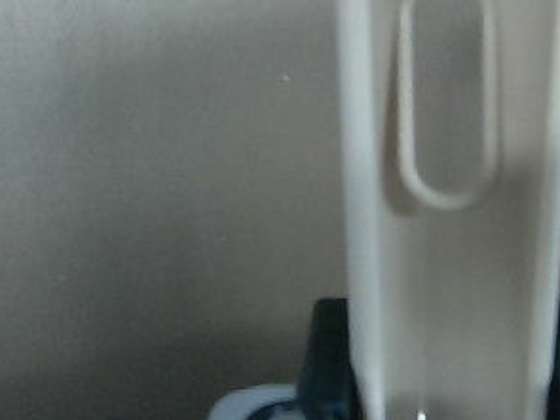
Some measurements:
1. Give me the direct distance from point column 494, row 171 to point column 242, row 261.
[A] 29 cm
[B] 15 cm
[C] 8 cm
C
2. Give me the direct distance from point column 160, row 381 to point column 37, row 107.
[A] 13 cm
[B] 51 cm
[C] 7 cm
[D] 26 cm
C
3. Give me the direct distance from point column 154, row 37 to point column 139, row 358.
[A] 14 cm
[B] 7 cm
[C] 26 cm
B
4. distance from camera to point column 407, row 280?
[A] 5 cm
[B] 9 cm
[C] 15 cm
C
